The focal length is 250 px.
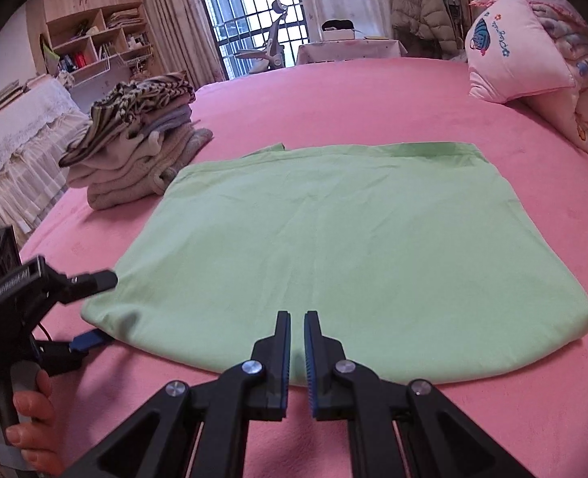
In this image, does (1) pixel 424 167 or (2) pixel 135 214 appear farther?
(2) pixel 135 214

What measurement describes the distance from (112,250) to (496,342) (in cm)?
41.9

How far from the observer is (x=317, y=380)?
7.2 cm

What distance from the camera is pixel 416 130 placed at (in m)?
0.345

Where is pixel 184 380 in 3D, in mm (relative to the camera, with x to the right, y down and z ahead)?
(-77, 97, 139)

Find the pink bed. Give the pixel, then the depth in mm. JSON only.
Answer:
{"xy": [416, 96], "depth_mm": 489}

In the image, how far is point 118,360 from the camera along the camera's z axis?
15.4cm

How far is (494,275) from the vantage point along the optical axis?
0.148 metres

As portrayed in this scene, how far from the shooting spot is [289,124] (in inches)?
16.87

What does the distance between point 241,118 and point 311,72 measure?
0.581m

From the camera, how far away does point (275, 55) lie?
153.2 centimetres

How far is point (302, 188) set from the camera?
0.866ft

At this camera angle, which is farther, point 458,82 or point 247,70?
point 247,70

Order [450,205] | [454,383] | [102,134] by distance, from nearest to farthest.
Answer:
[454,383] → [450,205] → [102,134]

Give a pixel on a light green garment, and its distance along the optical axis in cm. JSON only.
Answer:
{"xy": [336, 253], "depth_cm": 19.2}

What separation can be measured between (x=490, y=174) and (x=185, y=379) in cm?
38.7

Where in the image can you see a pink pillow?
[514,43]

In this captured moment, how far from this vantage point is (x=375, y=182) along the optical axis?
0.252 m

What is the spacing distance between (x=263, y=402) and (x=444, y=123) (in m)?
0.491

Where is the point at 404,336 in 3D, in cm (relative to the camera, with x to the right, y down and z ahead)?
(6.9, 6.0, 13.4)
